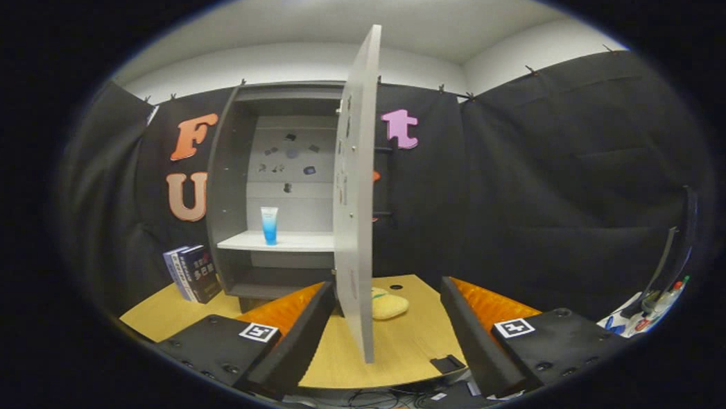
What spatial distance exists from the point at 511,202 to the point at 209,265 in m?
1.413

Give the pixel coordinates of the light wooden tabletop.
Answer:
(409,350)

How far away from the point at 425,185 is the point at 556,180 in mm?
681

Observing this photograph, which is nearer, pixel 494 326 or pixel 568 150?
pixel 494 326

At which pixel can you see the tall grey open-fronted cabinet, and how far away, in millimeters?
(232, 183), 706 millimeters

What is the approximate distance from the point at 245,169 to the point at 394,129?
0.776 m

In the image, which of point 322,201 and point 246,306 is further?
point 322,201

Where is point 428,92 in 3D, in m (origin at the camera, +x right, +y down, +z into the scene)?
(0.377, -0.787, 1.182)

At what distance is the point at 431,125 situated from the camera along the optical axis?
1165 mm

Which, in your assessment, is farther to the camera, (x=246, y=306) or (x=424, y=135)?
(x=424, y=135)

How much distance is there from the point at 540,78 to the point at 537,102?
0.190 metres

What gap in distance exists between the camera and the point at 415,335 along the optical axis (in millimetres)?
542

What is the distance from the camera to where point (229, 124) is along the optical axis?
61.8cm

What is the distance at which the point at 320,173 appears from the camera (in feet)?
3.018

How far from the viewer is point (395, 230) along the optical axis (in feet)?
3.754

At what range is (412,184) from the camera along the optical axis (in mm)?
1155

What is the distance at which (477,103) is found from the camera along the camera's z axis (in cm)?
112.4

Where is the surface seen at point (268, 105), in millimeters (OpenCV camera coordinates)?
(-373, -429, 742)

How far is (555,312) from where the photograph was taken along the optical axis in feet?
0.207
